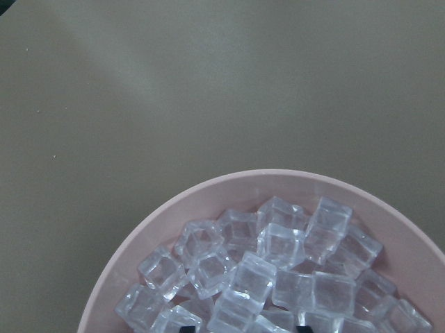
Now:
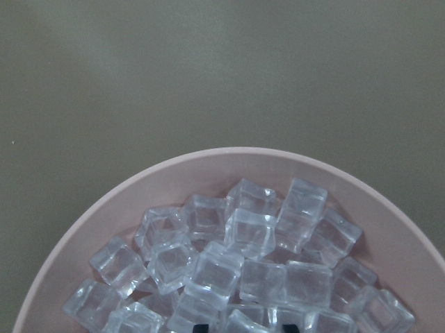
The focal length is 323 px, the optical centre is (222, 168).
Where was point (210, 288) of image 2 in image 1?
[247, 294]
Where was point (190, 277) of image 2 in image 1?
[229, 284]
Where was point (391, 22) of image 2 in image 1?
[406, 49]
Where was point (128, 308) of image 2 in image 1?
[171, 310]
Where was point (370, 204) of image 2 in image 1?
[391, 221]
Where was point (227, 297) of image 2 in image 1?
[263, 303]
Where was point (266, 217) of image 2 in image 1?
[294, 231]
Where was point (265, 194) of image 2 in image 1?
[292, 210]
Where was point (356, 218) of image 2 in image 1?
[377, 234]
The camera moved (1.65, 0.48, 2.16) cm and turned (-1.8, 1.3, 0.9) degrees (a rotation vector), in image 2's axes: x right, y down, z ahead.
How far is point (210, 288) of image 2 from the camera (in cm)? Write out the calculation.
Same point in image 1: (247, 294)
Lens distortion: small
With the camera's turn undone = (247, 294) rotated by (1.8, -1.3, -0.9) degrees = (241, 282)
Parallax in x = 241 - 210 = 31 px
Pixels from centre = 241 - 222 = 19 px
Depth = (focal length * move right - pixels from centre * move ahead) / parallax = (323 * 1.65 - 19 * 2.16) / 31 = (532.95 - 41.04) / 31 = 491.91 / 31 = 15.9 cm
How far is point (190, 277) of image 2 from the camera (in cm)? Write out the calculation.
Same point in image 1: (229, 284)
Lens distortion: small
With the camera's turn undone = (229, 284) rotated by (1.8, -1.3, -0.9) degrees = (223, 273)
Parallax in x = 223 - 190 = 33 px
Pixels from centre = 223 - 222 = 1 px
Depth = (focal length * move right - pixels from centre * move ahead) / parallax = (323 * 1.65 - 1 * 2.16) / 33 = (532.95 - 2.16) / 33 = 530.79 / 33 = 16.1 cm
